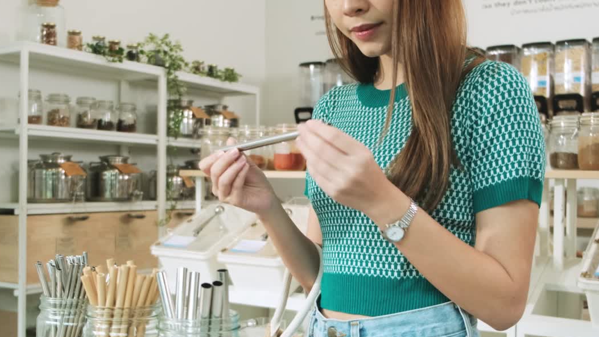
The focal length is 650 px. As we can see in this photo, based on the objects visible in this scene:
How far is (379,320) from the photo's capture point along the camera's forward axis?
0.90m

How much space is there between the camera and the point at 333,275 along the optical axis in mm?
984

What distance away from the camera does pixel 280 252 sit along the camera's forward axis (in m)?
1.09

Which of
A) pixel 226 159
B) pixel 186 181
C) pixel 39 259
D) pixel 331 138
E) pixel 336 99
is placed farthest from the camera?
pixel 186 181

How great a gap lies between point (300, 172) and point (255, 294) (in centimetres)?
48

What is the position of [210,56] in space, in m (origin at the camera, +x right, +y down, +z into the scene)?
(-0.67, -0.84, 4.88)

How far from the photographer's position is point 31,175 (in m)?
3.21

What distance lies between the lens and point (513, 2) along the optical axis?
13.5ft

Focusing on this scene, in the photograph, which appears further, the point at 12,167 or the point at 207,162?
the point at 12,167

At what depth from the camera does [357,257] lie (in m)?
0.95

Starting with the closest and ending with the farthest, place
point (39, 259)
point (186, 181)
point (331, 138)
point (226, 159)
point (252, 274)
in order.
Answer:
point (331, 138), point (226, 159), point (252, 274), point (39, 259), point (186, 181)

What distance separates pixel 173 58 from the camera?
398cm

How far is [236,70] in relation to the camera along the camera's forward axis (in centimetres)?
513

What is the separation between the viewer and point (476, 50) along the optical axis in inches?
40.3

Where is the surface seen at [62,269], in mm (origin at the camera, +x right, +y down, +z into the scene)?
(-337, 143, 915)

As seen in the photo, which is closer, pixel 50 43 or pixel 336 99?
pixel 336 99

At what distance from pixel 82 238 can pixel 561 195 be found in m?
2.30

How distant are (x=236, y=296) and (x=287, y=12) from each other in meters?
3.40

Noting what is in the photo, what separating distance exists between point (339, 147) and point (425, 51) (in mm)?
240

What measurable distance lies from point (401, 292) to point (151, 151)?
355 centimetres

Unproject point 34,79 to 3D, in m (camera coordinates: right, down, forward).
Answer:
(-1.44, -0.48, 3.52)

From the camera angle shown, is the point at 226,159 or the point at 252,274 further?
the point at 252,274

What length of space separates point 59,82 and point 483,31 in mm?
2632
